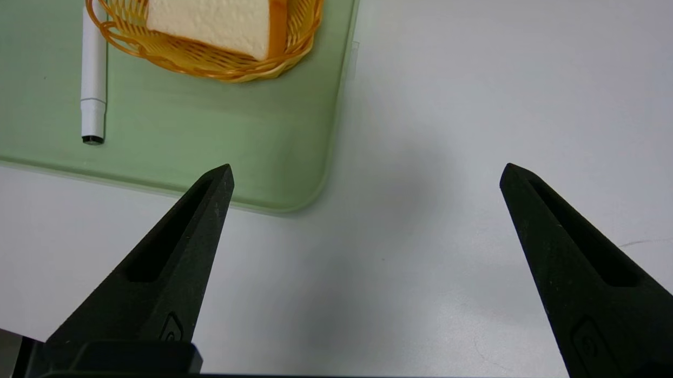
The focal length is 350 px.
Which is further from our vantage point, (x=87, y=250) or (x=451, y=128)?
(x=87, y=250)

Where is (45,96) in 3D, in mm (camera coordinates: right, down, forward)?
(-271, -86, 323)

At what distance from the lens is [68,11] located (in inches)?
12.98

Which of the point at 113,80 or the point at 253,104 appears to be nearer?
the point at 253,104

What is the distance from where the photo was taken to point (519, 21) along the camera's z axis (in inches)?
9.76

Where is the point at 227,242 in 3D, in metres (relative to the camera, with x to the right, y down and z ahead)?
(-0.084, 0.041, 0.271)

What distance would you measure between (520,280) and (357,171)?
0.425 ft

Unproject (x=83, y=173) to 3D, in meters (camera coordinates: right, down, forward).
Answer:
(-0.221, -0.014, 0.303)

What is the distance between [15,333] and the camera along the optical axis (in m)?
0.301

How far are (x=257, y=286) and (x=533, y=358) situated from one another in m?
0.191

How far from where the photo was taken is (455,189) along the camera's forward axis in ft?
0.793

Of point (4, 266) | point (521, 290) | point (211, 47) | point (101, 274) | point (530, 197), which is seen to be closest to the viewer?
point (530, 197)

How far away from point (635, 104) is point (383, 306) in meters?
0.212

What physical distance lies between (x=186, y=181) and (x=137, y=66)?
0.388 feet

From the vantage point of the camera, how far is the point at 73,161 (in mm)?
307

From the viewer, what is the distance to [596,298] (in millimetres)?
69

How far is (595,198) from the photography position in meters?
0.224

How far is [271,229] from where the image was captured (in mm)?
265

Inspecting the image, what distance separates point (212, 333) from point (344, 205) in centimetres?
14.0

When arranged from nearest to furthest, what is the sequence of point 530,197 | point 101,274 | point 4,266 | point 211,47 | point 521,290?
point 530,197 < point 521,290 < point 211,47 < point 101,274 < point 4,266

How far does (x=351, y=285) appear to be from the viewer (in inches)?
9.75

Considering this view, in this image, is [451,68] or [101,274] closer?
[451,68]

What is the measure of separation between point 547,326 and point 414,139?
0.148 m
